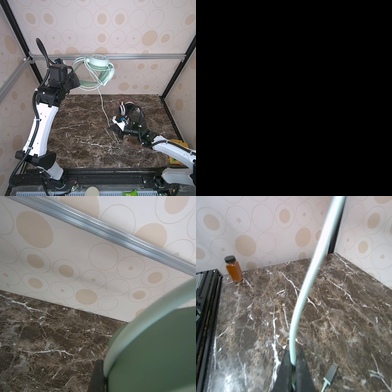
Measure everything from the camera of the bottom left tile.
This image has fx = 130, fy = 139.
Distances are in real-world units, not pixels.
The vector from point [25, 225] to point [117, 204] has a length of 27 centimetres.
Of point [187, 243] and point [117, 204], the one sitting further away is point [187, 243].
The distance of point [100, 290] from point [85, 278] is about 9 centimetres.
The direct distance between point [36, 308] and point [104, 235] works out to 44 centimetres.
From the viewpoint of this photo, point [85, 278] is 53 centimetres away.
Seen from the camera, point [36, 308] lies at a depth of 60 centimetres.
